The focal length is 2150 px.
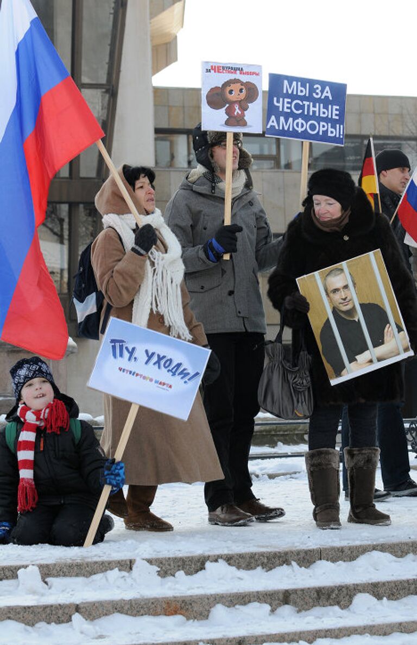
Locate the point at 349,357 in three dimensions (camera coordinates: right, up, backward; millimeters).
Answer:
(729, -181, -11094)

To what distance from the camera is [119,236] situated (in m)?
11.1

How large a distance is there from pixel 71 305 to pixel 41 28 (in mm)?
34571

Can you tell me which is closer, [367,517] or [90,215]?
[367,517]

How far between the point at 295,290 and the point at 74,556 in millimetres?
2690

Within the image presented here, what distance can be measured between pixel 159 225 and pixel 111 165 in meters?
0.88

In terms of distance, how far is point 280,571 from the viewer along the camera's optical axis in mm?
9102

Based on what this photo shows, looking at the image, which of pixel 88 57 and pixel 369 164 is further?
pixel 88 57

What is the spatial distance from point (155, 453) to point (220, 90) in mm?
2305

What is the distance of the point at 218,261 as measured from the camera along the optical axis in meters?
11.7

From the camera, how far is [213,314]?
11742mm

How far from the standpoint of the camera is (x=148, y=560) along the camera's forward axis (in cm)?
892

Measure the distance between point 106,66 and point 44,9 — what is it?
1819mm

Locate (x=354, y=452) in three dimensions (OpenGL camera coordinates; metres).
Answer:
(0.76, -0.67, -11.16)

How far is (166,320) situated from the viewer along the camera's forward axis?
36.4 feet

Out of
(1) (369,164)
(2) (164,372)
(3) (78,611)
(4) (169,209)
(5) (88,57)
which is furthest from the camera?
(5) (88,57)

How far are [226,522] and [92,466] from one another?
1.29 m

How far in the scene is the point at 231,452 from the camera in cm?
1202

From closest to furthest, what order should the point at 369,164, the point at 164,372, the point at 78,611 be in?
the point at 78,611
the point at 164,372
the point at 369,164

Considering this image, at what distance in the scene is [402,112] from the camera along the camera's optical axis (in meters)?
64.9

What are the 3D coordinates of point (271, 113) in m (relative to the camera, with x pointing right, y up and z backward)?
(0.36, 1.21, -12.47)

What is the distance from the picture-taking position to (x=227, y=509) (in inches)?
447

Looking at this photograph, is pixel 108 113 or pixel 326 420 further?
pixel 108 113
